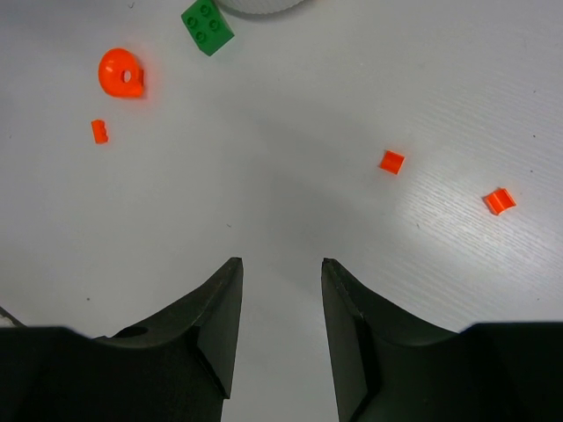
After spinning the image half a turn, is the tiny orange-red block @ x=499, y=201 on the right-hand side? No.
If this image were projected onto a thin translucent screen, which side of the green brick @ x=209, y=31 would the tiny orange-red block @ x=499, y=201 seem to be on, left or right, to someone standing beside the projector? Right.
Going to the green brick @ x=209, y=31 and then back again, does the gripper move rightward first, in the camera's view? No.
